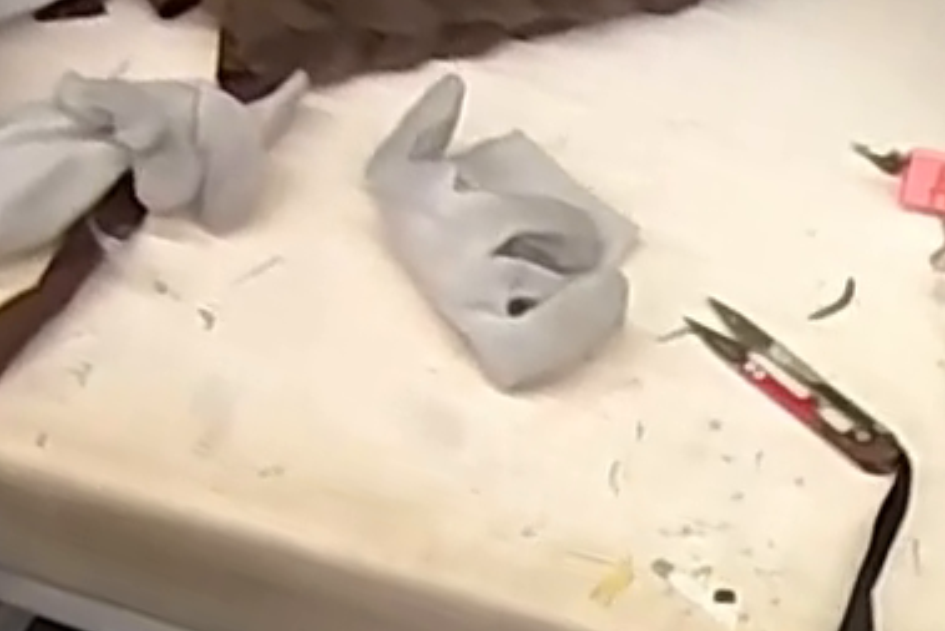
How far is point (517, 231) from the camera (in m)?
0.566
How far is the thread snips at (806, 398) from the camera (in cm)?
56.1
